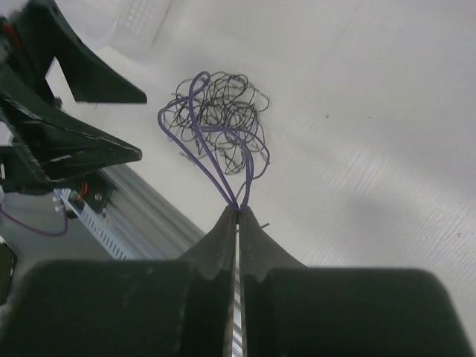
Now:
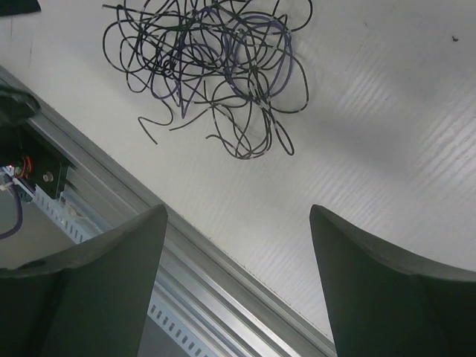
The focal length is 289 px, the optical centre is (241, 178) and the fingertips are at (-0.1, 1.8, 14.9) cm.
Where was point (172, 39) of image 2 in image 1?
[197, 109]
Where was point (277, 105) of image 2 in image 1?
[249, 147]
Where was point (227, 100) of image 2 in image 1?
[223, 145]
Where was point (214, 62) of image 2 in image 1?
[217, 124]
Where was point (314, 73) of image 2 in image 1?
[268, 131]
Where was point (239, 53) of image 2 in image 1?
[231, 120]
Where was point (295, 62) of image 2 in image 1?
[259, 125]
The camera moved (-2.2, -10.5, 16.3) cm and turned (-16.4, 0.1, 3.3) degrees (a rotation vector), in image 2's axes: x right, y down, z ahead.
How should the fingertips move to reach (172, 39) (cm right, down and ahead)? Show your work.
Same point in image 1: (197, 109)
Lens distortion: small, but the parallax is too slight for a reliable depth
Depth by eye ≈ 25.3 cm
Right of the camera = (x - centre x) × depth / focal length = (172 - 241) × 25.3 / 289 = -6.0 cm
Down from the camera = (y - centre y) × depth / focal length = (39 - 178) × 25.3 / 289 = -12.2 cm
From the fingertips = (right, down, depth) - fingertips = (-6.0, -12.2, 25.3) - (-0.1, 1.8, 14.9) = (-5.9, -14.0, 10.4) cm
Between the fingers? no
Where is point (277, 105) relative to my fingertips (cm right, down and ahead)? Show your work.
Same point in image 1: (249, 147)
Lens distortion: small
Without the rotation = (249, 147) rotated by (16.4, -0.1, -3.3) degrees = (245, 58)
Shift in y = 58 - 105 = -47 px
Pixels from centre = 58 - 178 = -120 px
Depth = (focal length × move down - pixels from centre × move ahead) / shift = (289 × (-10.5) - (-120) × 16.3) / (-47) = (-3034.5 - (-1956)) / (-47) = -1078.5 / (-47) = 22.9 cm
Right of the camera = (x - centre x) × depth / focal length = (277 - 241) × 22.9 / 289 = 2.9 cm
Down from the camera = (y - centre y) × depth / focal length = (105 - 178) × 22.9 / 289 = -5.8 cm
From the fingertips = (right, down, depth) - fingertips = (2.9, -5.8, 22.9) - (-0.1, 1.8, 14.9) = (3.0, -7.6, 8.0) cm
Between the fingers? no
